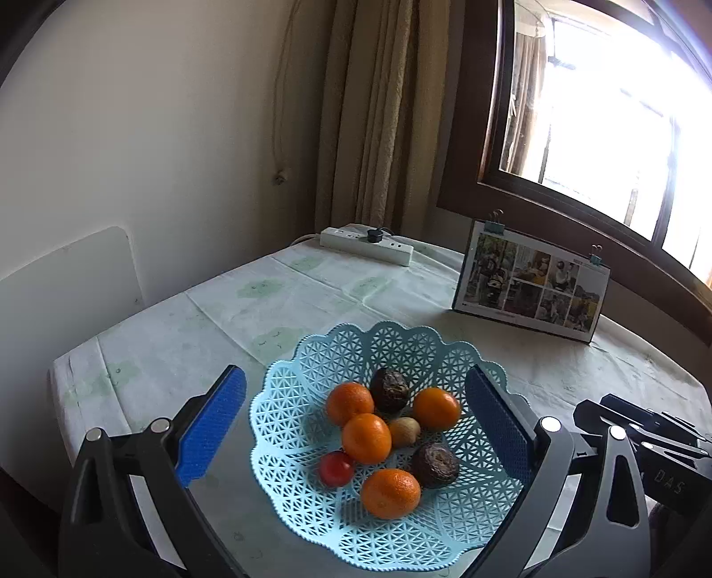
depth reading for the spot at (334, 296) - 39.8 centimetres
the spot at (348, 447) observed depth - 17.2 centimetres
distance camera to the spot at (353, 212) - 85.1 centimetres
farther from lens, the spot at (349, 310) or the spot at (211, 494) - the spot at (349, 310)
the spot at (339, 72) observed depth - 64.4 centimetres
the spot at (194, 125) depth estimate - 47.7 centimetres
